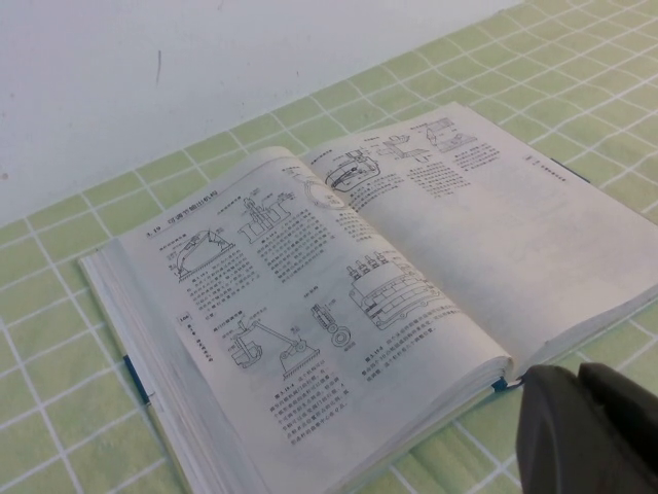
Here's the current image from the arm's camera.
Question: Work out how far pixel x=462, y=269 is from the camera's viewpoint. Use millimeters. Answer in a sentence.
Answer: I'd say 454 mm.

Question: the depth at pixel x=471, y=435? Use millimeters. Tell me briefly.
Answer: Approximately 372 mm.

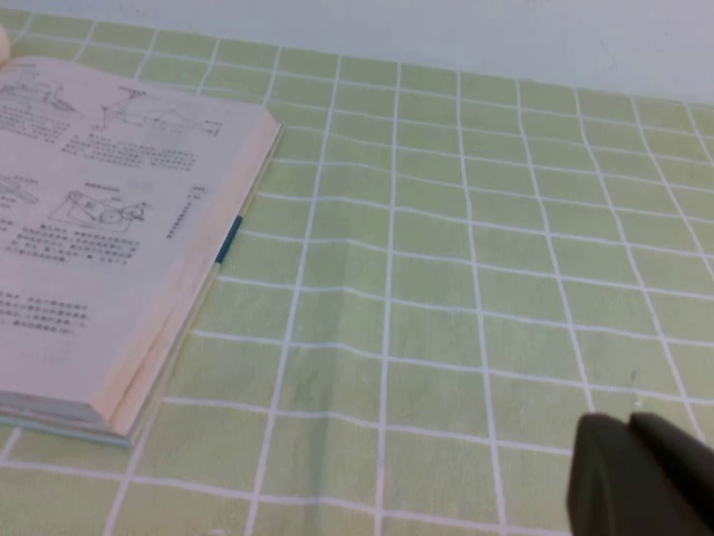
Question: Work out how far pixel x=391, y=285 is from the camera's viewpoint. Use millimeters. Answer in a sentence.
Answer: I'd say 359 mm.

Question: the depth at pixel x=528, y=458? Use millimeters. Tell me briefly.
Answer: Approximately 289 mm.

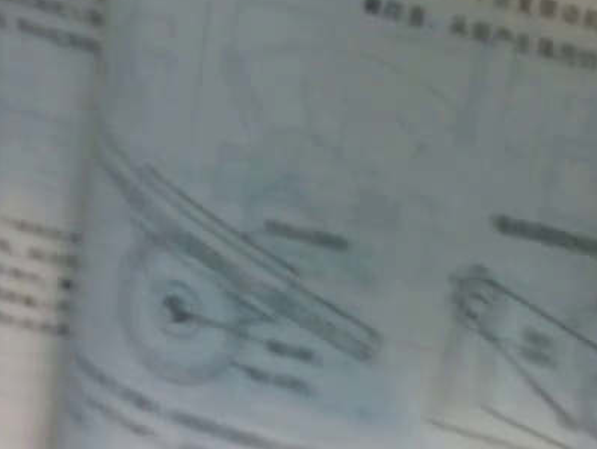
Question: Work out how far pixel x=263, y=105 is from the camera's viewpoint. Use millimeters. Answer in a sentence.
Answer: I'd say 158 mm.

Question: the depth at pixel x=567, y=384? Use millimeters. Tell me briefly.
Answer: Approximately 144 mm.

